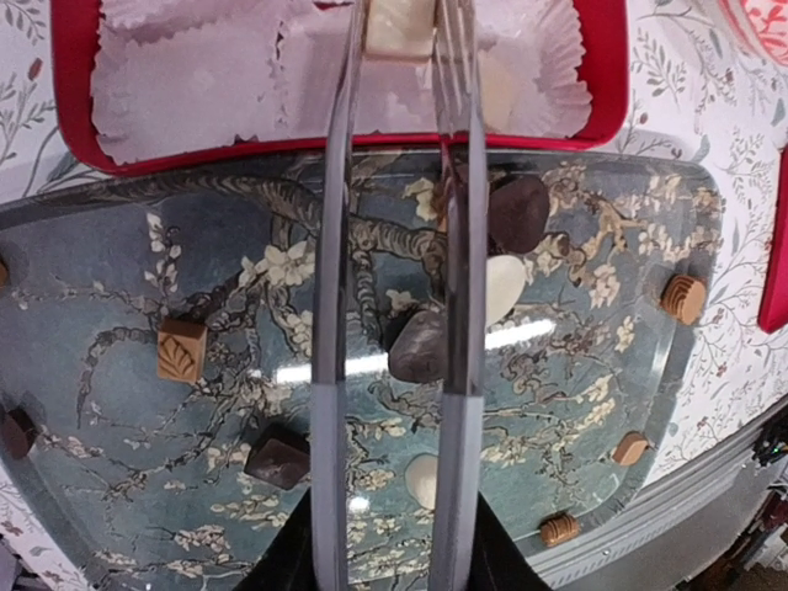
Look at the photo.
Is the gripper going to be short of the red box seen at [75, 17] even after moving 3 centimeters in the direction it points? Yes
Relative to the claw's center line in the wrist camera, how far up or down is the chocolate seen at [518, 214]? 4.3 centimeters up
teleop check: sideways distance from claw to the chocolate seen at [518, 214]? 5.3 centimeters to the right
Tell me whether the red box seen at [75, 17] is left or right of the end effector. Left
What is the depth value of the chocolate seen at [518, 214]? 16.7 centimeters
how much up/down does the arm need to go, in the end effector's frame, to face the red box seen at [75, 17] straight on 12.6 centimeters up
